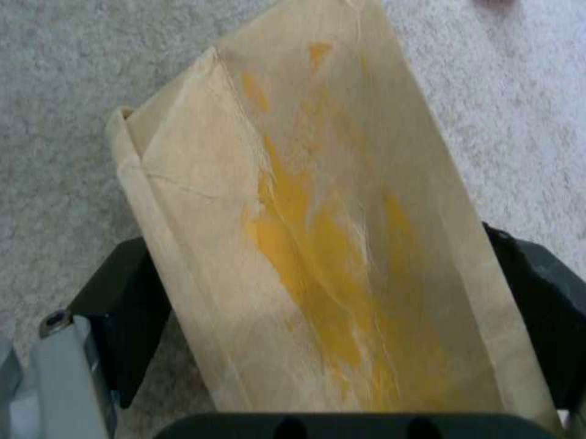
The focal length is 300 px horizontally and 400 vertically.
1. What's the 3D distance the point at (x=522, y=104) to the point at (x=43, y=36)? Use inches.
13
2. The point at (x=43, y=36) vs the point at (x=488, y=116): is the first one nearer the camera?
Yes
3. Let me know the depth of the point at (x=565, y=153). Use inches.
11
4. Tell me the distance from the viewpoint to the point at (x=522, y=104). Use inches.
10
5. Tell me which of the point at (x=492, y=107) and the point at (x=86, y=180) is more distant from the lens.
point at (x=492, y=107)
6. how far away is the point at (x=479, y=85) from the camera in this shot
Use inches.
9
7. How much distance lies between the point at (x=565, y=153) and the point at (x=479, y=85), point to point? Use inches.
4
